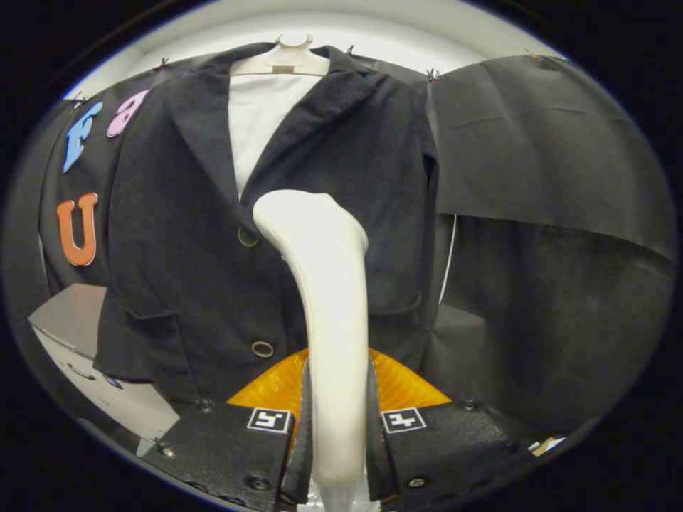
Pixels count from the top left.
The white shirt near (x=261, y=117) lies at roughly 177 millimeters from the camera.
From the lens, the garment steamer near (x=329, y=284) is about 120 millimeters away.
The picture puts the blazer near (x=186, y=235) at a depth of 165 millimeters.
In this image, the depth of point (x=432, y=193) is roughly 248 millimeters.
Of the pair point (x=395, y=168) and point (x=190, y=220), the one farther out is point (x=395, y=168).
